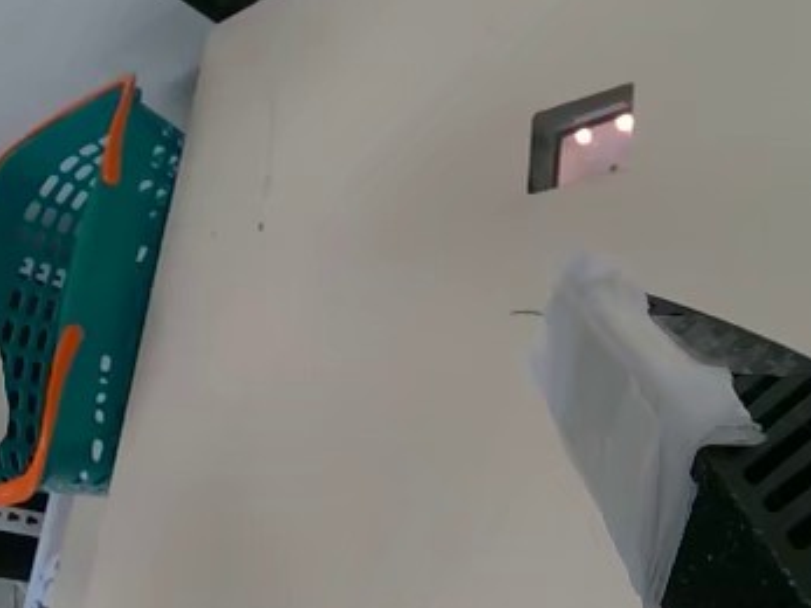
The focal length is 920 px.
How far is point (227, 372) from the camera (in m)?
0.645
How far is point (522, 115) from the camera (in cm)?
51.9
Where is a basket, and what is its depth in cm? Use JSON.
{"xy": [78, 291], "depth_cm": 71.5}
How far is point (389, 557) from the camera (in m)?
0.495
